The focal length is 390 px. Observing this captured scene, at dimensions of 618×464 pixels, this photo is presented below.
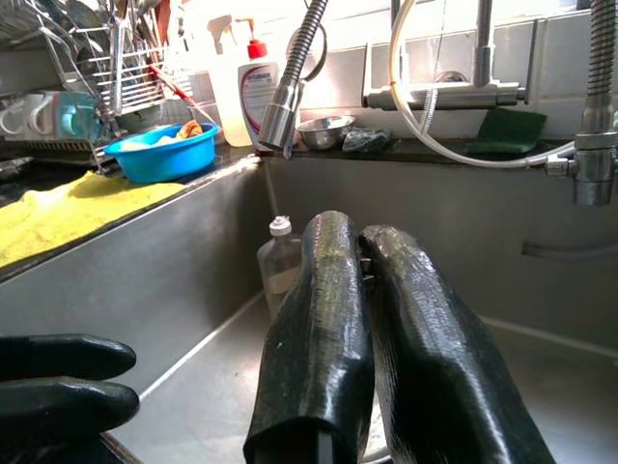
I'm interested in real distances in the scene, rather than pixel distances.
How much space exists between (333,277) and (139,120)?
0.714 meters

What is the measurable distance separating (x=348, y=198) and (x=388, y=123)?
4.65 inches

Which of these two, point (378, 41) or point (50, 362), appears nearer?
point (50, 362)

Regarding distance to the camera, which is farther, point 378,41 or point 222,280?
point 222,280

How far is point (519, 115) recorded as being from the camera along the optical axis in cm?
43.3

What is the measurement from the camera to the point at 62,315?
407mm

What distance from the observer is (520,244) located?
44.2 centimetres

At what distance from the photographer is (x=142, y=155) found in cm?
51.5

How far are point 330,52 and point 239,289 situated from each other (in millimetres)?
377

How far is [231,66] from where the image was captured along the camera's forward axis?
612 millimetres

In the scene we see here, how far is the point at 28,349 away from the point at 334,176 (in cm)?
42.2

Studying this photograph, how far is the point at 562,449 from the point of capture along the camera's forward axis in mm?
362

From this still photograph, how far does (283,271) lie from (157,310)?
17.2 cm

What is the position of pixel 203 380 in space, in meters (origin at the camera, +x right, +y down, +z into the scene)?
(-0.144, 0.208, 0.513)

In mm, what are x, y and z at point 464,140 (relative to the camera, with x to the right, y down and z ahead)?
(187, -103, 468)

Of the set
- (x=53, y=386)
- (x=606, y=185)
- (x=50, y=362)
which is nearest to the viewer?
(x=53, y=386)

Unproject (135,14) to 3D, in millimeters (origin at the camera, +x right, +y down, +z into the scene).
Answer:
(-278, -334, 608)

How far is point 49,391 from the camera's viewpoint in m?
0.166

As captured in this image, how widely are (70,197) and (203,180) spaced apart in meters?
0.200

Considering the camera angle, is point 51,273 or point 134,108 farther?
point 134,108

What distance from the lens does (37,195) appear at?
58.1 centimetres

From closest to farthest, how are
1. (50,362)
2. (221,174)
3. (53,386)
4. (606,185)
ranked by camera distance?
(53,386), (50,362), (606,185), (221,174)

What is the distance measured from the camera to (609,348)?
1.425 feet
